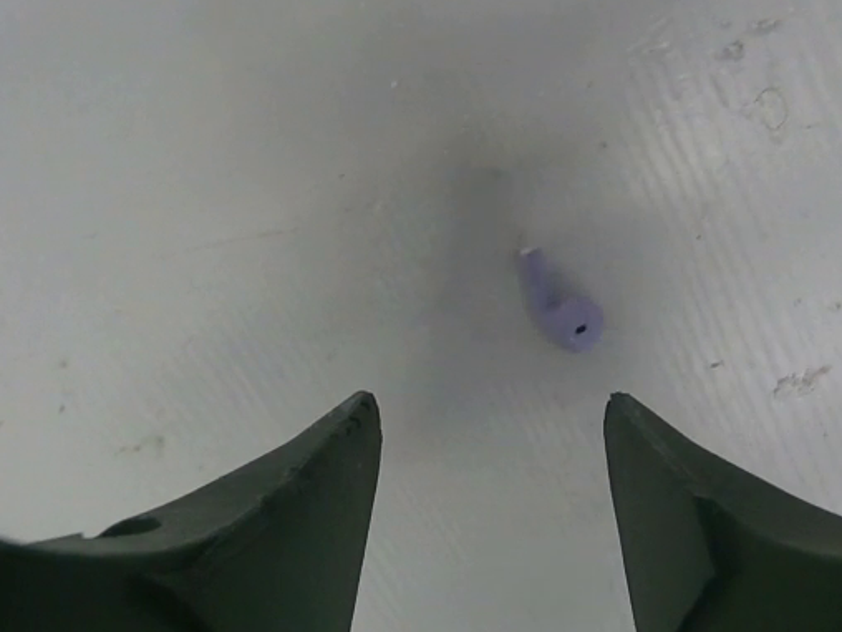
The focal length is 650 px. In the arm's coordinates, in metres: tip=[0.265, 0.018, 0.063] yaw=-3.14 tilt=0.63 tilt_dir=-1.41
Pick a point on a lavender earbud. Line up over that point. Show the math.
Lavender earbud: at (572, 322)
Spot straight below the gripper: (512, 351)
Gap right in the image ≈ 0.018 m
Gap up in the image ≈ 0.010 m
Image right, in the arm's axes = (cos(yaw), sin(yaw)) = (cos(-3.14), sin(-3.14)) = (-1.000, -0.002)
Image up, in the arm's axes = (-sin(yaw), cos(yaw)) = (0.002, -1.000)
Move = gap right * image right + gap up * image up = 0.018 * (-1.000, -0.002) + 0.010 * (0.002, -1.000) = (-0.018, -0.010) m
Target = tip + move = (0.265, 0.018) + (-0.018, -0.010) = (0.247, 0.008) m
Length of the move = sqrt((-0.018)^2 + (-0.010)^2) = 0.021 m
Lined up before the move (within 0.02 m)? 0.021 >= 0.02, so no
